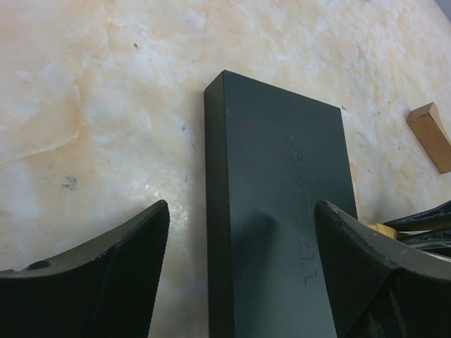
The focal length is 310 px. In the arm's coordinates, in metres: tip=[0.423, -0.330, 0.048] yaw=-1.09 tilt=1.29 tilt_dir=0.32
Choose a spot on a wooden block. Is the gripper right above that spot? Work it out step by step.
Wooden block: pixel (437, 138)
Spot straight below the gripper: (238, 210)
Offset right in the picture ≈ 0.248 m
Offset up in the picture ≈ 0.112 m
Picture right, in the arm's axes = (cos(yaw), sin(yaw)) = (cos(-1.09), sin(-1.09)) = (0.462, -0.887)
Picture up, in the arm's axes = (-sin(yaw), cos(yaw)) = (0.887, 0.462)
Move = offset right × picture right + offset up × picture up = 0.248 × (0.462, -0.887) + 0.112 × (0.887, 0.462) = (0.214, -0.168) m
New position = tip + move = (0.423, -0.330) + (0.214, -0.168) = (0.637, -0.498) m
Length of the move = √(0.214² + (-0.168)²) = 0.272 m
Lined up (within 0.02 m)? 0.272 ≥ 0.02, so no
